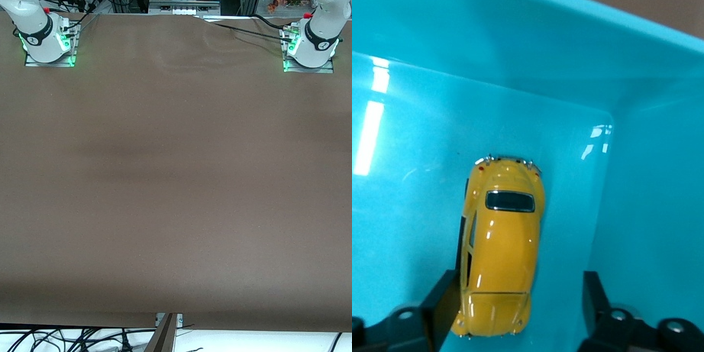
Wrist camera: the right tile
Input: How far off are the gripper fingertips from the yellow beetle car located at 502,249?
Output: The yellow beetle car located at 502,249 is 2.9 centimeters away.
